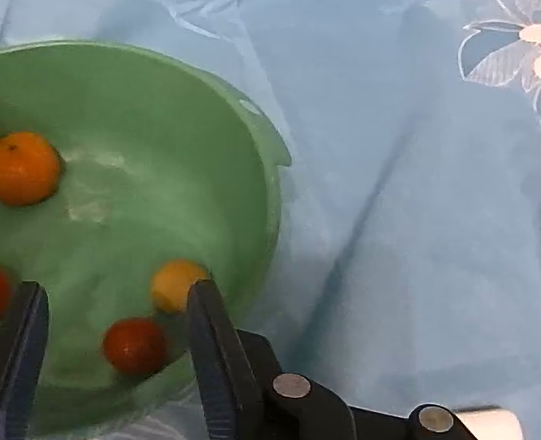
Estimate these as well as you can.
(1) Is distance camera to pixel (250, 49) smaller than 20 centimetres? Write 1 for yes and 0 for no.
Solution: 0
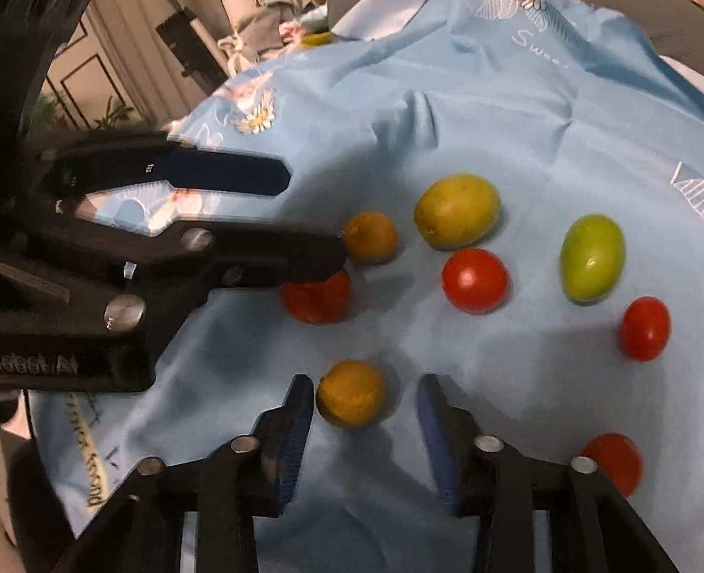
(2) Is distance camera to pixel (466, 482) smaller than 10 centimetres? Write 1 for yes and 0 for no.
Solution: 1
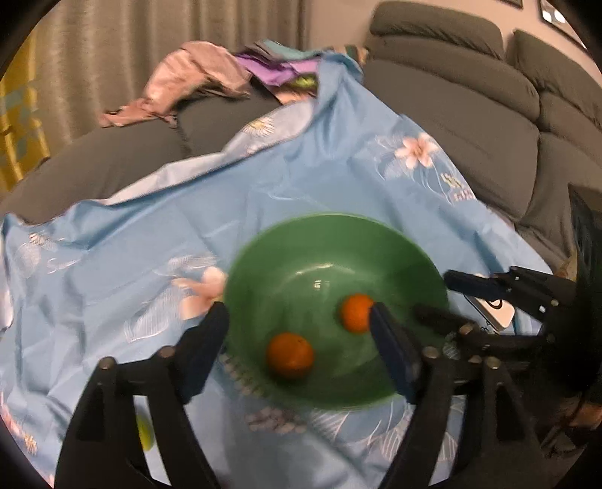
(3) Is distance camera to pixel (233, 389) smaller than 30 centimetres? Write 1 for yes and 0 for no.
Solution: 1
